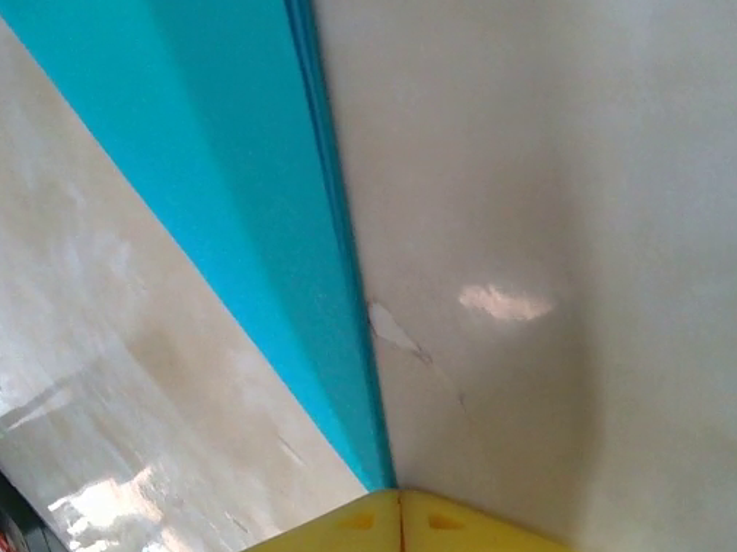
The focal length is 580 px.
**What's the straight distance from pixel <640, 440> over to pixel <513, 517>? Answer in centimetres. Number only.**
2.4

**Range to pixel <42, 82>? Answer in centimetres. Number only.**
13.1

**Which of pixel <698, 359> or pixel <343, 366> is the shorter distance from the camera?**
pixel <698, 359>

